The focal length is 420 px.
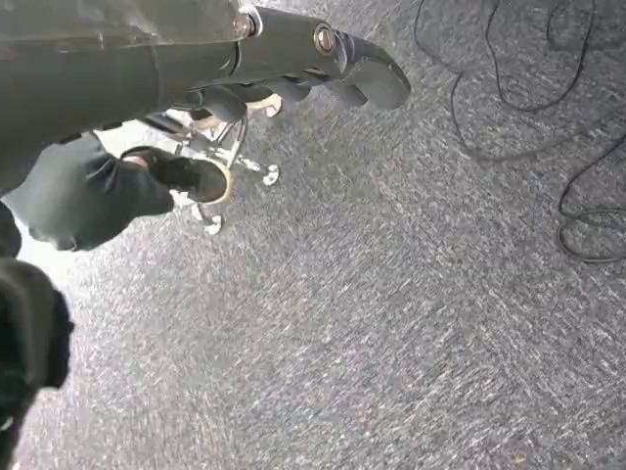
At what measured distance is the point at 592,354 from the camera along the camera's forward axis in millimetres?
507

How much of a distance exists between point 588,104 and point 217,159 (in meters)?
0.789

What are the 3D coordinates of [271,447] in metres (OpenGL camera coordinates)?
(-0.077, -0.393, -0.767)

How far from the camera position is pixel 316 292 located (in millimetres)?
814

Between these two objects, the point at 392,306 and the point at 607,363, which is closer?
the point at 607,363

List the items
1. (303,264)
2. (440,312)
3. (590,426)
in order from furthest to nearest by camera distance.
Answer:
(303,264) → (440,312) → (590,426)

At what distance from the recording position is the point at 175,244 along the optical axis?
119.4 centimetres

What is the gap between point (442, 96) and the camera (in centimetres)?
77.6

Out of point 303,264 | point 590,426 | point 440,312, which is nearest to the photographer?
point 590,426

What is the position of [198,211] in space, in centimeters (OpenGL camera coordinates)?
(-31.6, 6.3, -114.5)

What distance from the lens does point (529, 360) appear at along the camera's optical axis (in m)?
0.548

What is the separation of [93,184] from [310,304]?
1.428 ft

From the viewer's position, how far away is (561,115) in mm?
627

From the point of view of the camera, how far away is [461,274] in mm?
645

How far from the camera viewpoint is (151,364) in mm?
1093

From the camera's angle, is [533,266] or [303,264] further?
[303,264]

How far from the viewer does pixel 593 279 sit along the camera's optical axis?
21.04 inches

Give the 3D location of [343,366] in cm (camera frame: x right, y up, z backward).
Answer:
(5.3, -22.8, -72.4)

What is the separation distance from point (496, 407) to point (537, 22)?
24.31 inches

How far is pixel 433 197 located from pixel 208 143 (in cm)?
60.8

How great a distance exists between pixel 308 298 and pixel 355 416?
237mm

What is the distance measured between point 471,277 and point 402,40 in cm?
54.2

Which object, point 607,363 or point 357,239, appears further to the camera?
point 357,239
